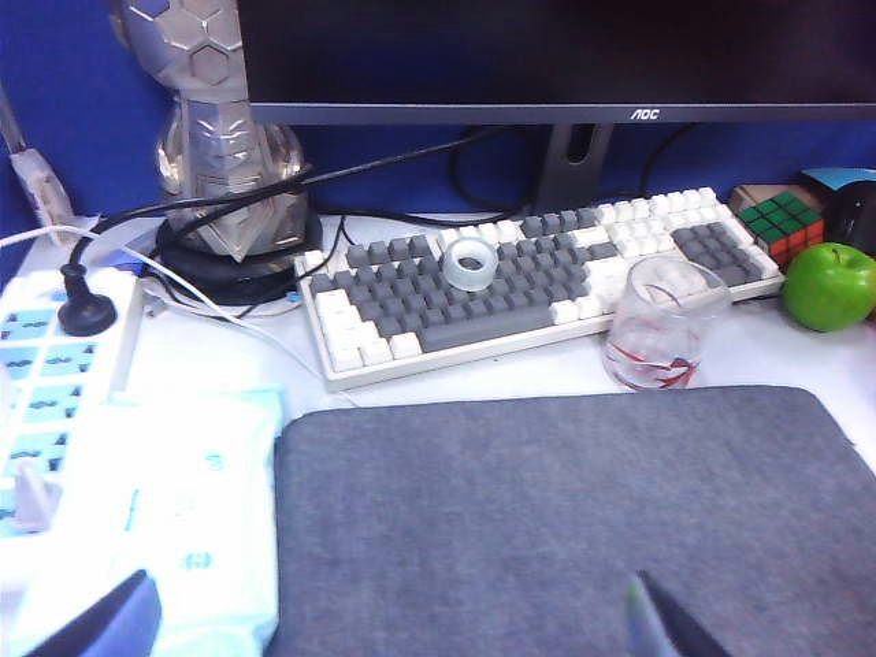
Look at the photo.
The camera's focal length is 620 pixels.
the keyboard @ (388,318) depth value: 0.50 meters.
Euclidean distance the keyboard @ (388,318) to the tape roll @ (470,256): 0.09 meters.
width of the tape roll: 0.05 meters.
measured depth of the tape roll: 0.54 meters.
